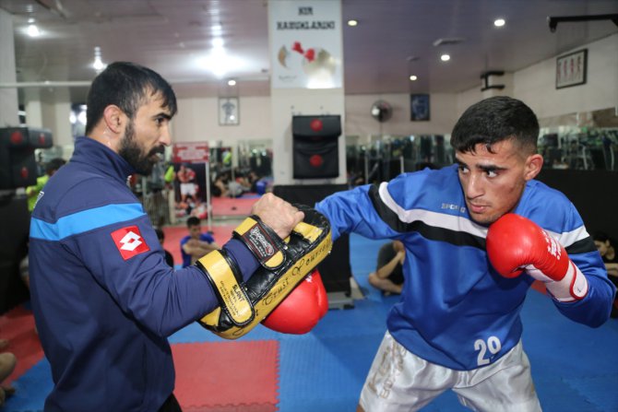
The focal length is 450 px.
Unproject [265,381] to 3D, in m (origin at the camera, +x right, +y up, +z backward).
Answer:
(-0.30, -1.20, -3.12)

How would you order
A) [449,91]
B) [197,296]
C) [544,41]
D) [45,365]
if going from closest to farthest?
[197,296] → [45,365] → [544,41] → [449,91]

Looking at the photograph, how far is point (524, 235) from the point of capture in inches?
54.2

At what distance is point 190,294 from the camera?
3.53ft

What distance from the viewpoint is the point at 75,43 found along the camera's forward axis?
23.7ft

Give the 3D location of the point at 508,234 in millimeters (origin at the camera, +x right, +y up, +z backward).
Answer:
(618, -88, -1405)

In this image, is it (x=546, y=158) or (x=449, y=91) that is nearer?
(x=546, y=158)

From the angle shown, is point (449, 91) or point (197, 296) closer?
point (197, 296)

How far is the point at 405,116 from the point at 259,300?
1381 centimetres

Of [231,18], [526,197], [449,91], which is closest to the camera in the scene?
[526,197]

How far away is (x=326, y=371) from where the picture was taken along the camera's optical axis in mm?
3250

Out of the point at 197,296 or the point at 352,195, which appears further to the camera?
the point at 352,195

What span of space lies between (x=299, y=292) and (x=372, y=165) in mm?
12310

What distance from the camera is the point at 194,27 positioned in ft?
21.3

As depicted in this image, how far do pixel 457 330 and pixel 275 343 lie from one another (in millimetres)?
2319

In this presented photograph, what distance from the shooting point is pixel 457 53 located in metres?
8.86

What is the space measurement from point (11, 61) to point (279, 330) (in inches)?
217

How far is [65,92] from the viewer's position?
36.2 ft

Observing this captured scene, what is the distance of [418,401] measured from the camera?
5.78 feet

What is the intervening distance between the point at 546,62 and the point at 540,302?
703 centimetres

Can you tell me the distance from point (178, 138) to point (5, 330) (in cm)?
1005

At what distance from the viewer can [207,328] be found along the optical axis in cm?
123

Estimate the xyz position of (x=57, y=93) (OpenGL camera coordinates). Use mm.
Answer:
(-6158, 2757, -11133)
